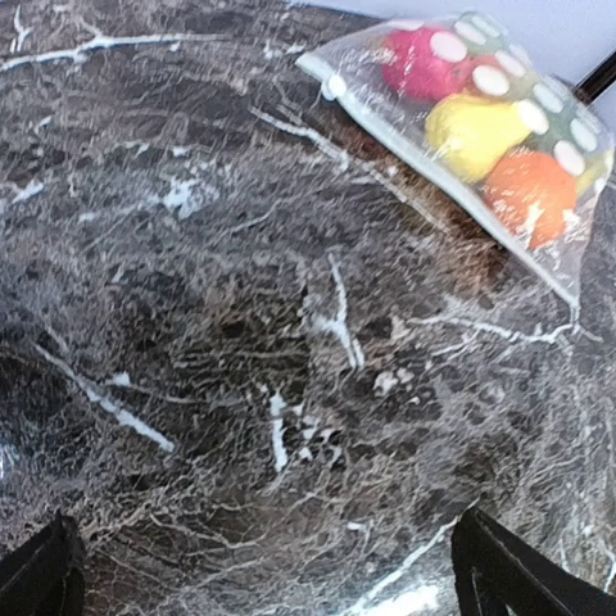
<question>Could the fingertips reach the bag @ (448,95) only by traveling more than 20 cm in a straight line?</question>
<answer>Yes</answer>
<question>Looking at the picture, is the orange ball down or up from the bag @ (448,95)? Just say which.</question>
<answer>Down</answer>
<question>Quick check: is the orange ball left or right of the hand in the frame?</question>
<answer>Right</answer>
<question>Would the fingertips stop short of being level with the orange ball if the gripper moved 9 cm the way it points?</question>
<answer>Yes</answer>
